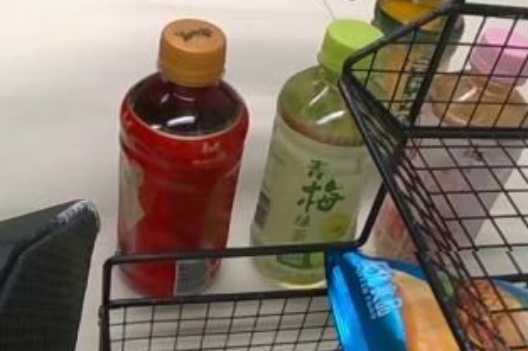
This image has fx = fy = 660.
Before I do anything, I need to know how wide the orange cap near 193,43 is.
~2.8 cm.
